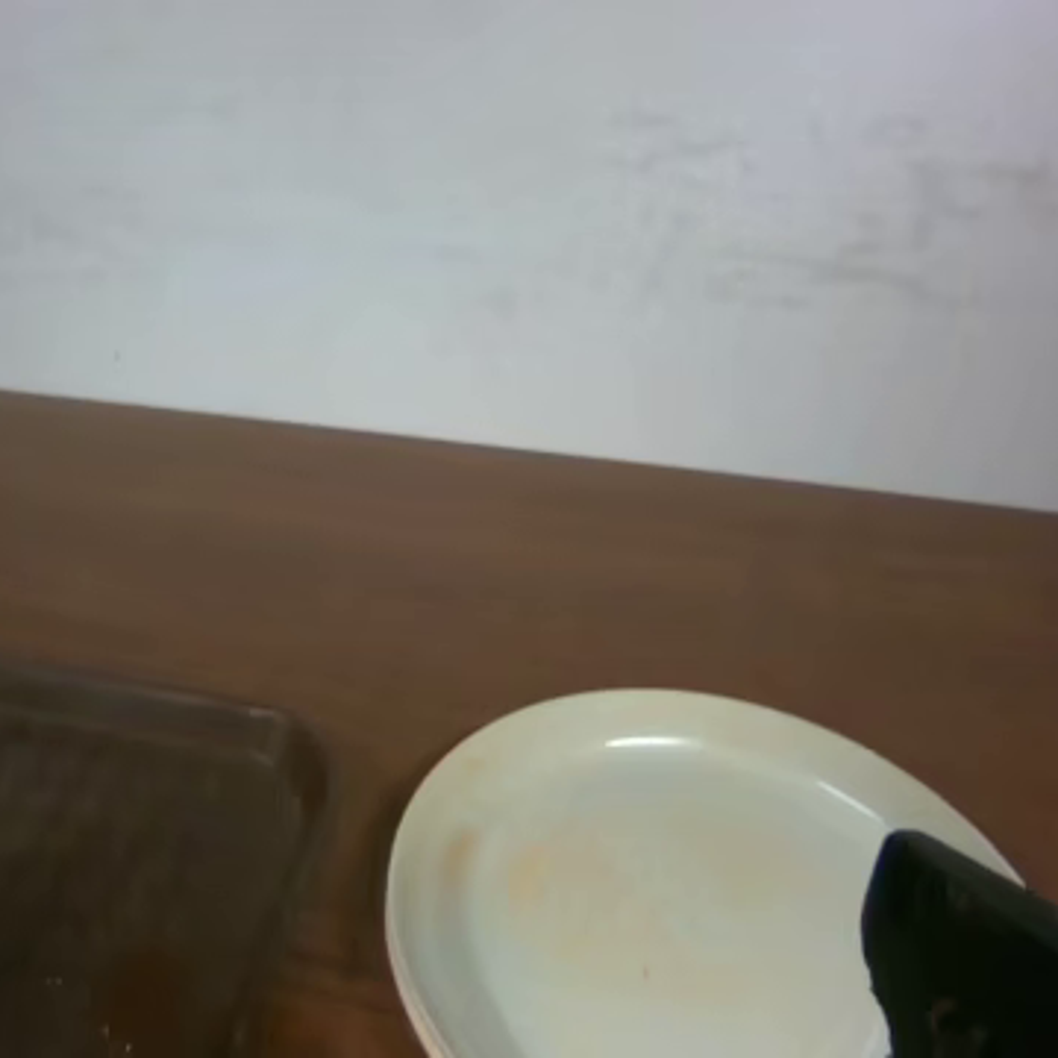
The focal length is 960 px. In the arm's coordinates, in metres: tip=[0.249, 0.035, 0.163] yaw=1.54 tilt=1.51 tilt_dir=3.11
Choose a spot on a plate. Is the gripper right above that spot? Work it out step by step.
Plate: at (639, 839)
Where the gripper would land: below the picture
Gap right in the picture ≈ 0.082 m
Gap up in the picture ≈ 0.170 m
Picture right, in the arm's axes = (cos(yaw), sin(yaw)) = (cos(1.54), sin(1.54)) = (0.031, 1.000)
Picture up, in the arm's axes = (-sin(yaw), cos(yaw)) = (-1.000, 0.031)
Move = gap right × picture right + gap up × picture up = 0.082 × (0.031, 1.000) + 0.170 × (-1.000, 0.031) = (-0.167, 0.087) m
Goal = tip + move = (0.249, 0.035) + (-0.167, 0.087) = (0.082, 0.122) m
Distance to move = √((-0.167)² + 0.087²) = 0.188 m
Lined up (within 0.02 m)? 0.188 ≥ 0.02, so no
